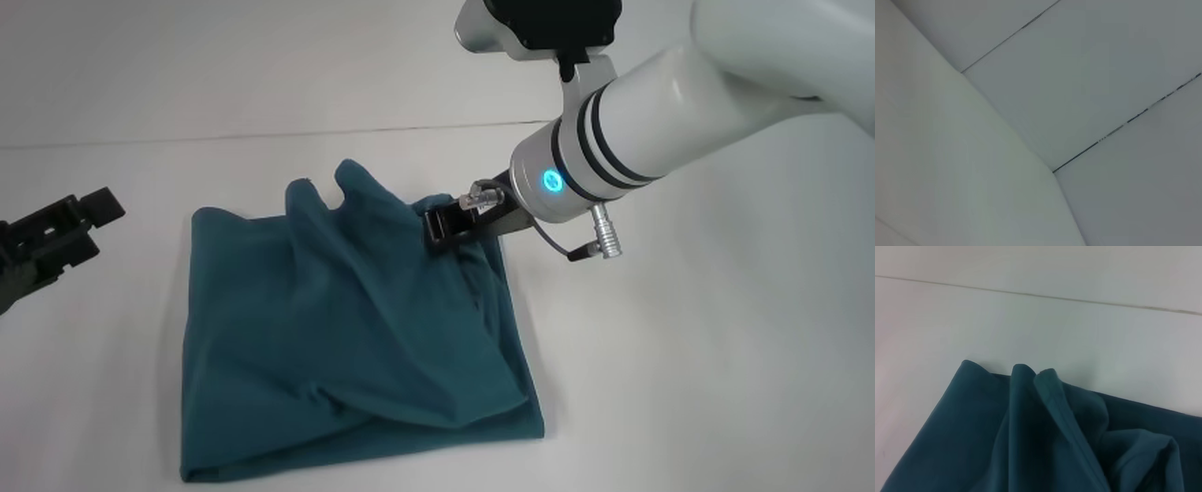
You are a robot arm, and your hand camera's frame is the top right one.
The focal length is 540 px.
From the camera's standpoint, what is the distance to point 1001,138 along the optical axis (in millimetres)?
1046

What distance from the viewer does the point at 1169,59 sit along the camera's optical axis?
3.909ft

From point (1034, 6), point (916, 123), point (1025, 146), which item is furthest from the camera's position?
point (1025, 146)

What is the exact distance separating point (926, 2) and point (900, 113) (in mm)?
374

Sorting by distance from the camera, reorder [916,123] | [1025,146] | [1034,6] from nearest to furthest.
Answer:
[916,123], [1034,6], [1025,146]

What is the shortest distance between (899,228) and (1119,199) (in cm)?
76.5

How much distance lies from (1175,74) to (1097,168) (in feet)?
0.892

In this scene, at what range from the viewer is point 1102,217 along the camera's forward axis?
1.172 m

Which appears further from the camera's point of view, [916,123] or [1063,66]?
[1063,66]

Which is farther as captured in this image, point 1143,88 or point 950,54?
point 1143,88

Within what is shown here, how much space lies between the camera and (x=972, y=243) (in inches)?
23.78

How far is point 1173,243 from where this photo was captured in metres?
1.059

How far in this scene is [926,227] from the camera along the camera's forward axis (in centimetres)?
52.7

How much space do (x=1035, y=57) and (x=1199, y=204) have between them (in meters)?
0.435

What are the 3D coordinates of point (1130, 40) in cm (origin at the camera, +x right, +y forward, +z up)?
(18.8, 113.3, 17.0)

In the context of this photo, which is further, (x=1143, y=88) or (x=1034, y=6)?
(x=1143, y=88)

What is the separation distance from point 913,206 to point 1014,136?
63.6cm

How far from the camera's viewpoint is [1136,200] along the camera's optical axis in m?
1.152

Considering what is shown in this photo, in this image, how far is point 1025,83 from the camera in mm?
1123

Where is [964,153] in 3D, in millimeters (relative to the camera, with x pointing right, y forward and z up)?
(-108, 776, -44)

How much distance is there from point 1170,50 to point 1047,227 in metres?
0.487

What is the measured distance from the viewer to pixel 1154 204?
1126 mm

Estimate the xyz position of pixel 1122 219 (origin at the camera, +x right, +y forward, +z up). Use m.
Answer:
(0.178, 1.144, -0.205)
